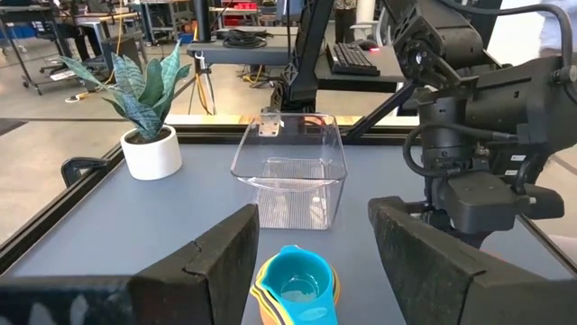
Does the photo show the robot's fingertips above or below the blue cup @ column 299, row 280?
above
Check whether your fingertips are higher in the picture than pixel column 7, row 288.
yes
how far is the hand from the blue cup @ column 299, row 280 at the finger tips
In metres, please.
0.242 metres
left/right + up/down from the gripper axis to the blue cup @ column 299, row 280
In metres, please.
left 0.001 metres, down 0.177 metres
